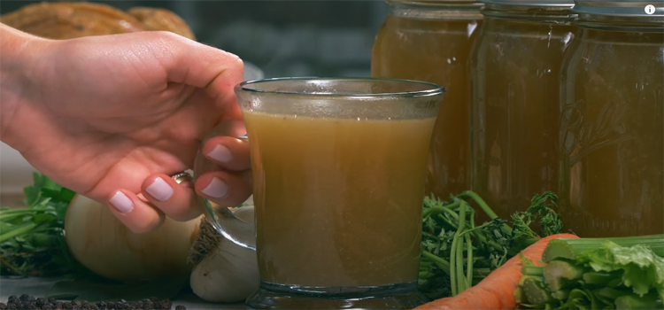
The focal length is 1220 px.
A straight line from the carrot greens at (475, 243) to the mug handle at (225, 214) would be 4.5 inches long.
